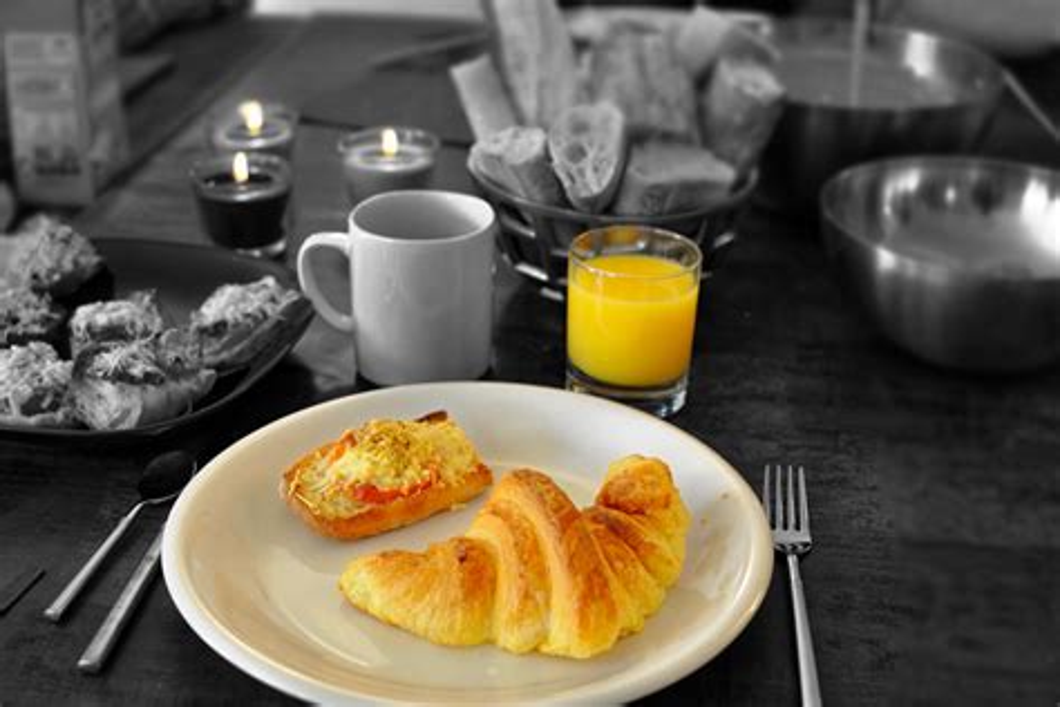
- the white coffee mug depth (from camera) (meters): 0.92
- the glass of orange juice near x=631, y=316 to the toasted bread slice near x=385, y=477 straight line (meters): 0.16
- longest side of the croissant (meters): 0.14
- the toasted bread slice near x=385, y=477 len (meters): 0.09
